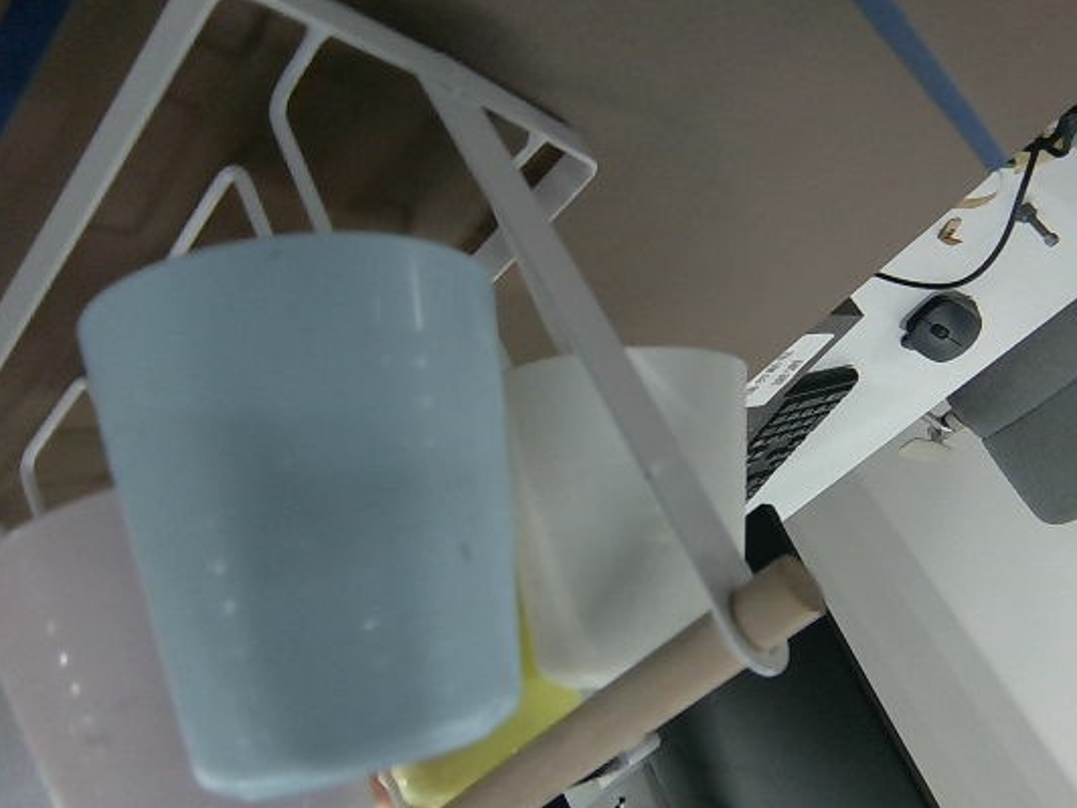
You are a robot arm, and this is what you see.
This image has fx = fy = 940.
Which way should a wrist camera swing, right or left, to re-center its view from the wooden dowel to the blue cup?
left

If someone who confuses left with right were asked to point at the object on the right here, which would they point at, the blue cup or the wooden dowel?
the blue cup

